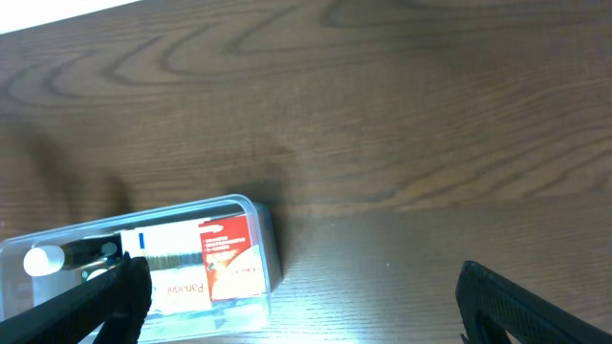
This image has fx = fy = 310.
Query: Exercise: find the lateral displacement from the fingertips to the container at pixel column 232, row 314.
A: 8.0cm left
B: 8.0cm right
Result: A
Query: Give the along-axis distance from the fingertip plane to the container.
A: 17.6cm
B: 9.4cm
Result: A
Query: On the wrist camera, does the arm need to shift up or down to be pointed dead at the container?
A: up
B: down
Result: B
